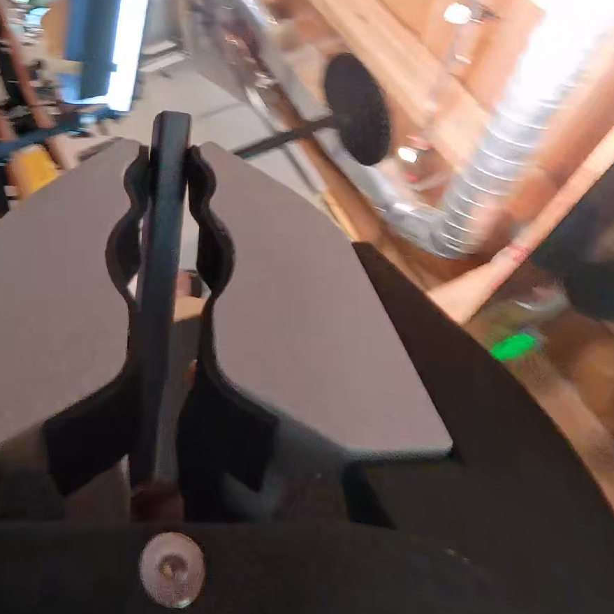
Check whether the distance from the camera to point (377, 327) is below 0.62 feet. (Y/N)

Y

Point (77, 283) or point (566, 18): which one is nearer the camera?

point (77, 283)

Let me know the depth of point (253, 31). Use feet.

14.5 feet

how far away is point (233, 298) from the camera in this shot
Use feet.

0.3 feet

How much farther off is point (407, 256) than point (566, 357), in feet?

2.3 feet

